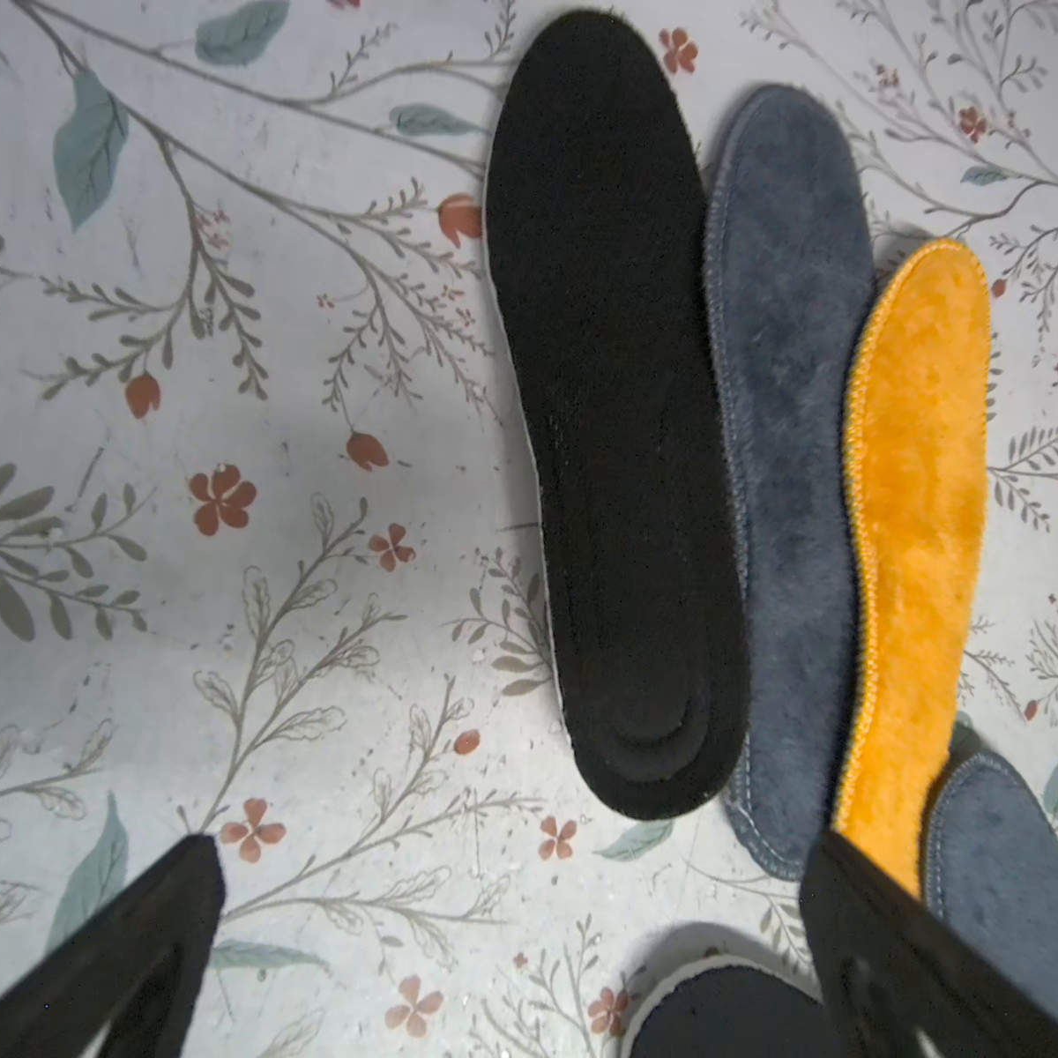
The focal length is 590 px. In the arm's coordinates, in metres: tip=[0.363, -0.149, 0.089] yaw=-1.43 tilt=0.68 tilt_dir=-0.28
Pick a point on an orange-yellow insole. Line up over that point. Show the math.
Orange-yellow insole: pixel (923, 361)
Where the gripper would land: (426, 759)
Error right in the image ≈ 0.183 m
Error up in the image ≈ 0.125 m
Image right, in the arm's axes = (cos(yaw), sin(yaw)) = (cos(-1.43), sin(-1.43)) = (0.140, -0.990)
Image up, in the arm's axes = (-sin(yaw), cos(yaw)) = (0.990, 0.140)
Move = error right × image right + error up × image up = 0.183 × (0.140, -0.990) + 0.125 × (0.990, 0.140) = (0.149, -0.164) m
Target = tip + move = (0.363, -0.149) + (0.149, -0.164) = (0.512, -0.313) m
Length of the move = √(0.149² + (-0.164)²) = 0.222 m
Lined up before moving (within 0.02 m)? 0.222 ≥ 0.02, so no
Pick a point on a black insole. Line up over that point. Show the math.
Black insole: pixel (593, 189)
Where the gripper would land: (426, 759)
Error right in the image ≈ 0.051 m
Error up in the image ≈ 0.166 m
Image right, in the arm's axes = (cos(yaw), sin(yaw)) = (cos(-1.43), sin(-1.43)) = (0.140, -0.990)
Image up, in the arm's axes = (-sin(yaw), cos(yaw)) = (0.990, 0.140)
Move = error right × image right + error up × image up = 0.051 × (0.140, -0.990) + 0.166 × (0.990, 0.140) = (0.171, -0.027) m
Target = tip + move = (0.363, -0.149) + (0.171, -0.027) = (0.534, -0.176) m
Length of the move = √(0.171² + (-0.027)²) = 0.173 m
Lined up before moving (within 0.02 m)? 0.173 ≥ 0.02, so no
